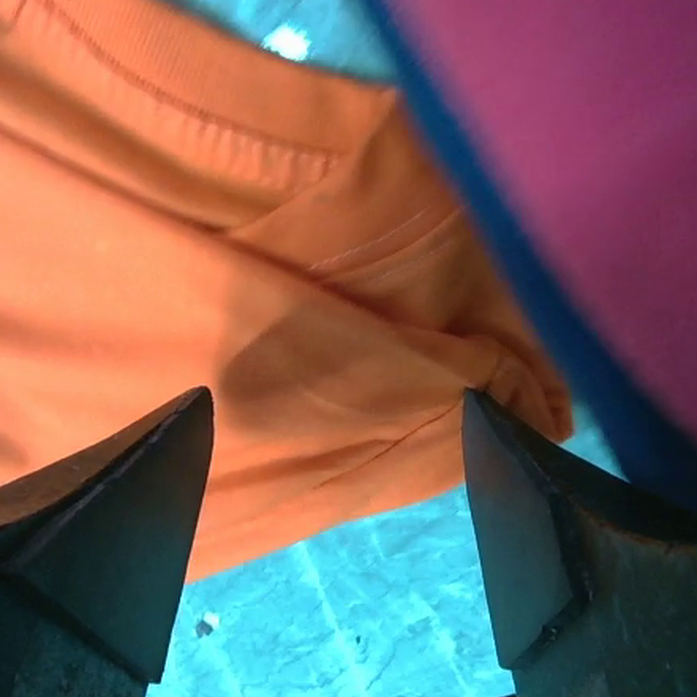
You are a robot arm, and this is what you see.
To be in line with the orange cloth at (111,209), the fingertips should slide 5.4 cm to the left.
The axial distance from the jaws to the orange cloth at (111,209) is 3.6 cm.
